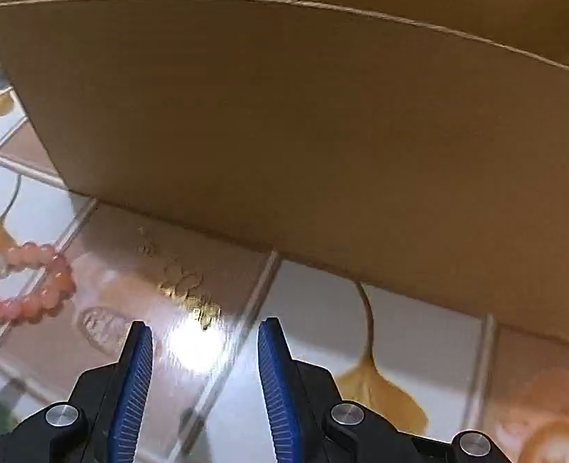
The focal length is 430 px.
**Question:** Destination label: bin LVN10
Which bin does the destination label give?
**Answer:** The destination label gives bin LVN10.

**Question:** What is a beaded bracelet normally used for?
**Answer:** Wearing on the wrist as jewellery

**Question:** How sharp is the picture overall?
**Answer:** The picture is somewhat soft and blurry, with a bright glare spot on the tiled surface.

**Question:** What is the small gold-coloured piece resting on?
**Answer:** It is resting on a shiny brownish tile.

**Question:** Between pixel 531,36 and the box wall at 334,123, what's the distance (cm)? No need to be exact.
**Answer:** 24 cm

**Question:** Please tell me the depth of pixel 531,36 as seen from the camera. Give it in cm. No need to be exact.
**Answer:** 24 cm

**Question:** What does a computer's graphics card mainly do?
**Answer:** It mainly processes and produces the images shown on the screen.

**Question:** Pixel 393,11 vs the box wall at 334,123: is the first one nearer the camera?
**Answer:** No

